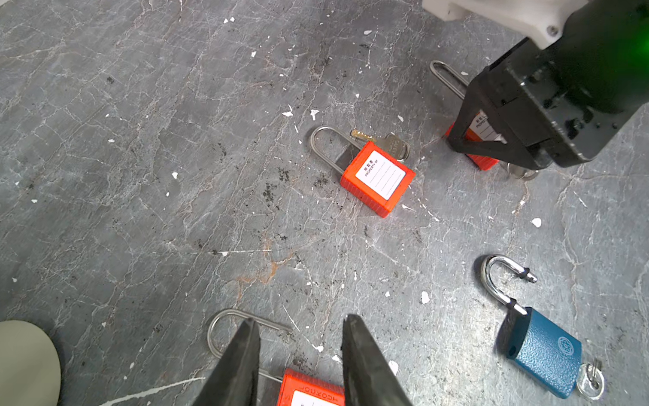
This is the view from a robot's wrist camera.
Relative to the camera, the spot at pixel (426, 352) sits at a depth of 21.7cm.
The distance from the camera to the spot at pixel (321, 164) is 24.9cm.
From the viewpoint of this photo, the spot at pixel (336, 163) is 25.1cm away.
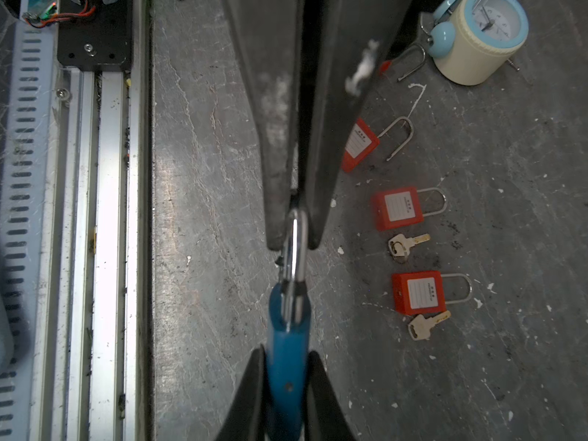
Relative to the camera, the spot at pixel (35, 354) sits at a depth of 21.7cm.
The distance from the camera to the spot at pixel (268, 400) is 7.1cm.
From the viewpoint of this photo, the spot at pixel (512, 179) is 32.3cm away.
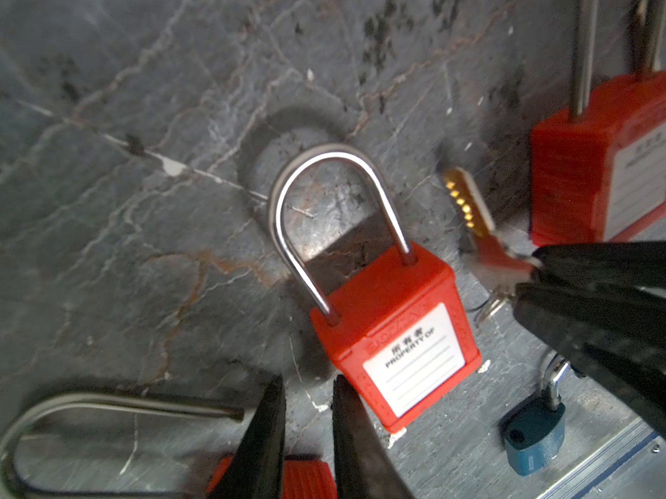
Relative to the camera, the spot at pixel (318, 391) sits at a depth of 10.5cm.
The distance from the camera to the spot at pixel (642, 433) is 30.4cm.
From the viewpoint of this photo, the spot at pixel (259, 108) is 6.1cm away.
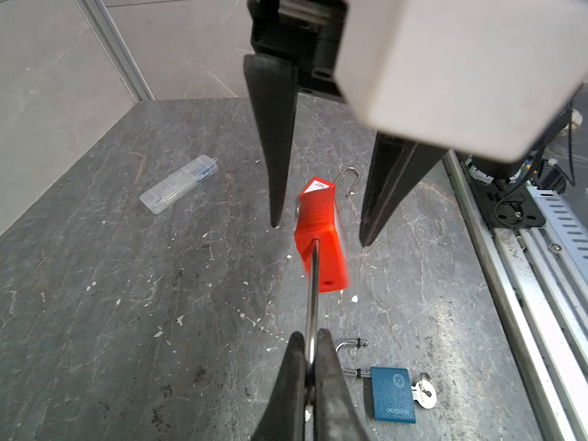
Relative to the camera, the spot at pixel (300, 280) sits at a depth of 30.7cm.
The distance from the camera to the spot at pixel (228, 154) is 48.2cm.
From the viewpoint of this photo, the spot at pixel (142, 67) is 65.5cm away.
